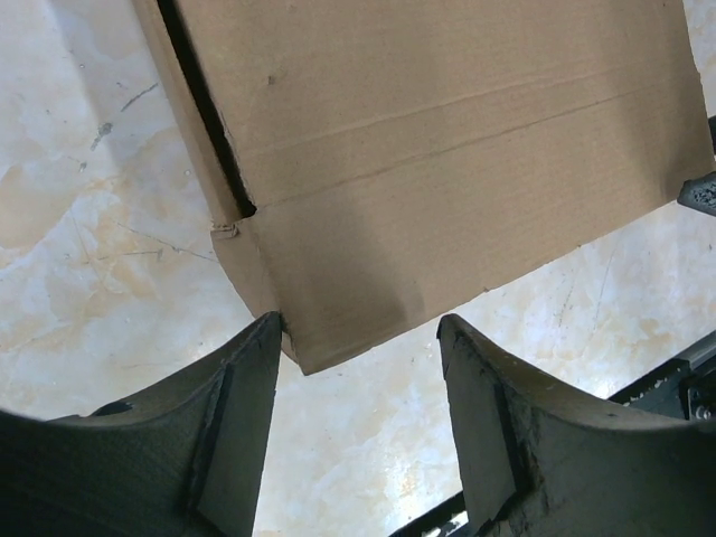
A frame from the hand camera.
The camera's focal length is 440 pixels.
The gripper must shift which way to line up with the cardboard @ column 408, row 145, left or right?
My answer: right.
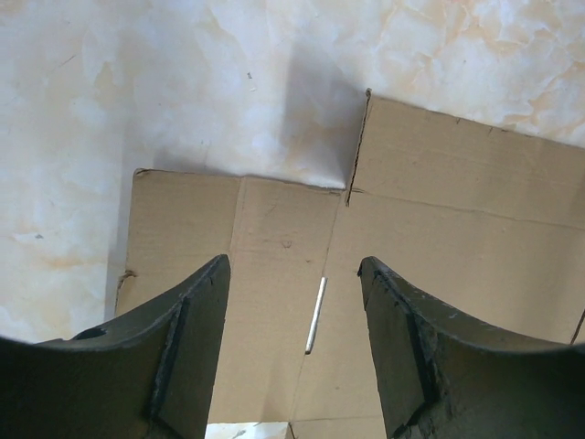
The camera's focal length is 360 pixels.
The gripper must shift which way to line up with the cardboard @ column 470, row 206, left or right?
My answer: right.
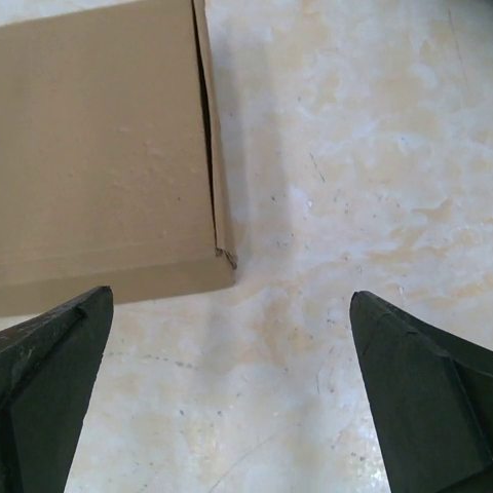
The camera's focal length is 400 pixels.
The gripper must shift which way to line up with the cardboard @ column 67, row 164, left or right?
My answer: left.
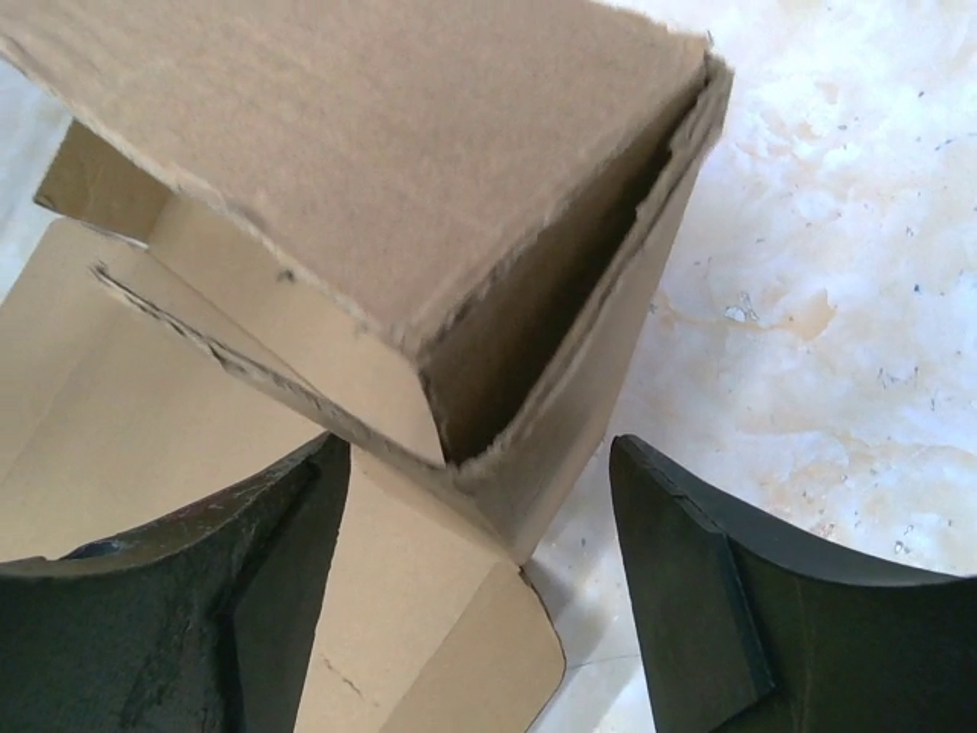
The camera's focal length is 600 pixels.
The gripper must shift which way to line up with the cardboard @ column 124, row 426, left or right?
My answer: left.
